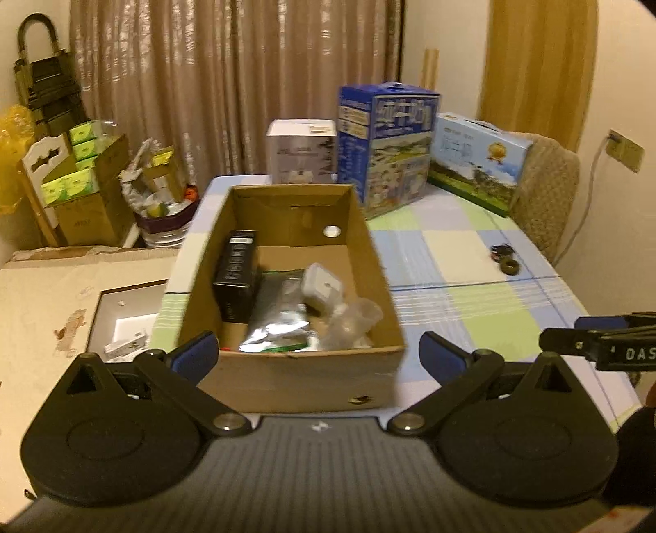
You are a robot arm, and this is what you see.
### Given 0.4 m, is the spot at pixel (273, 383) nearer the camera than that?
yes

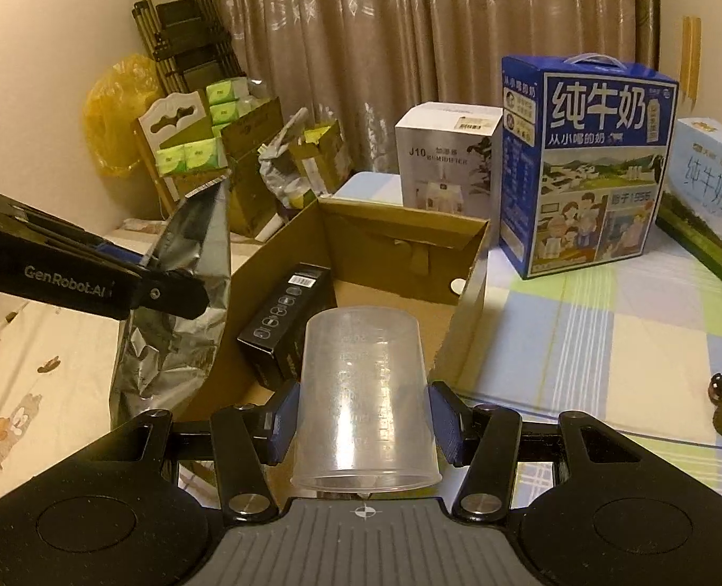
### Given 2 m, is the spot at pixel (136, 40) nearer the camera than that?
yes

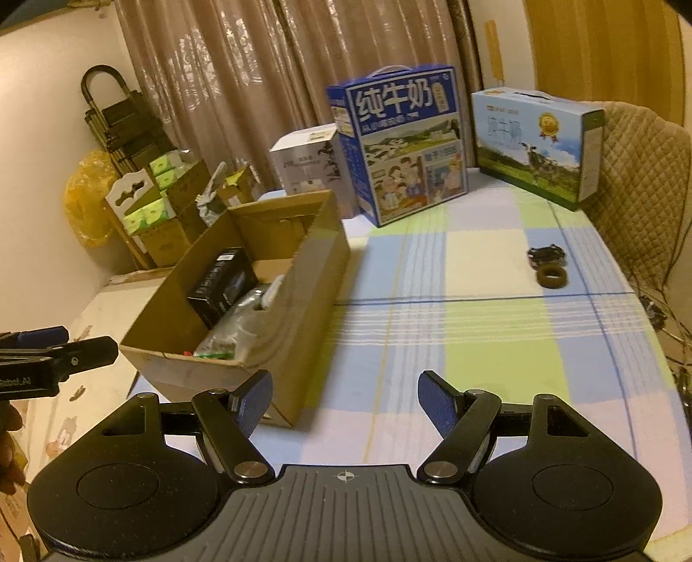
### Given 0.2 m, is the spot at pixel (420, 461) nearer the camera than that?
no

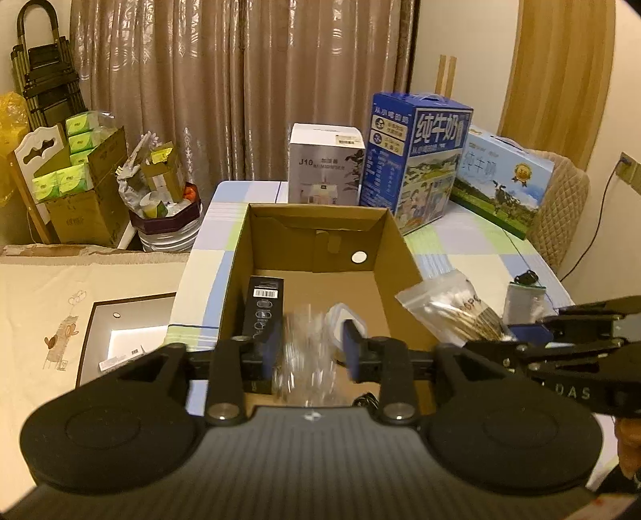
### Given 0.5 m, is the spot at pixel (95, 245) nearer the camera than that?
no

